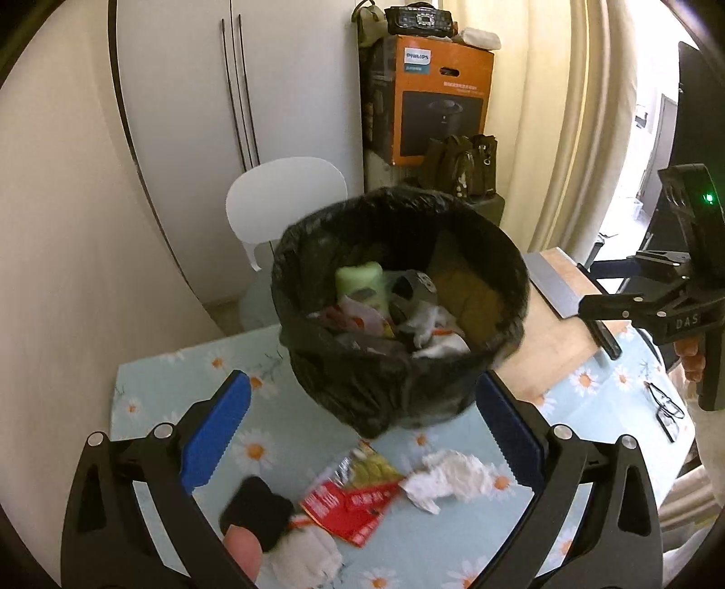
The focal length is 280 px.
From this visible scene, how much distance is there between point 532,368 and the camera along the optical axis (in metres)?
0.333

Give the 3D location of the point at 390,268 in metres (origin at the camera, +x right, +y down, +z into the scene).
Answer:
(0.042, -0.038, 0.401)

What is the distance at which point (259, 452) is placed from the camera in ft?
0.935

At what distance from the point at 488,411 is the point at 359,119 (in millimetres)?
1257

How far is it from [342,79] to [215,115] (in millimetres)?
535

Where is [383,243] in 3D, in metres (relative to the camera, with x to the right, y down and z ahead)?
(0.030, -0.069, 0.371)

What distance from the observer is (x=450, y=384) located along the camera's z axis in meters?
0.184

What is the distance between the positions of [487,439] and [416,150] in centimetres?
99.3

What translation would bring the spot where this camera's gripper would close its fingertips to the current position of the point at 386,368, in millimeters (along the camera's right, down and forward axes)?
(15, 8, 29)

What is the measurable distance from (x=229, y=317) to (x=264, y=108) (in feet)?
3.509

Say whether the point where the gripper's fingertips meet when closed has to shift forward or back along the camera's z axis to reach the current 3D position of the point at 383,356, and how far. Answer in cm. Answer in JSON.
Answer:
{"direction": "forward", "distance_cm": 3.2}

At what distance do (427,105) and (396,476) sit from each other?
107.2 cm

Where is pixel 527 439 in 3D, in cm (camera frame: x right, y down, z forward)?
(5.0, 4.4, 6.6)

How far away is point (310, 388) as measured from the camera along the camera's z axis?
179 mm

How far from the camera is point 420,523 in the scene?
222 mm

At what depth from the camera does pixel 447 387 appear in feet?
0.610

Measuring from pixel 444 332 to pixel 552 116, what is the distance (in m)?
0.857

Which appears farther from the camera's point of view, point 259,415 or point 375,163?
point 375,163

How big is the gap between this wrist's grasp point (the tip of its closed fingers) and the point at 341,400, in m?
0.062

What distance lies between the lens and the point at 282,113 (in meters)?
0.926

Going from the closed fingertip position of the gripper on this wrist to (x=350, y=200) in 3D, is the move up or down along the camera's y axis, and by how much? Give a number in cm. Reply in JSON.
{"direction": "up", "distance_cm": 14.8}

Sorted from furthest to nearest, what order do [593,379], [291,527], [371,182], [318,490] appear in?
[371,182]
[593,379]
[318,490]
[291,527]

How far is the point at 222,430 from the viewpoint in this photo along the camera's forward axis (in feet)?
0.267

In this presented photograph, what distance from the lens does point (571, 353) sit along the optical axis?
0.342 metres

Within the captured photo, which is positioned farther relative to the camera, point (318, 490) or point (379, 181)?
point (379, 181)

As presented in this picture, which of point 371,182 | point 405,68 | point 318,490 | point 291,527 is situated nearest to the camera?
point 291,527

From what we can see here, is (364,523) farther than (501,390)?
Yes
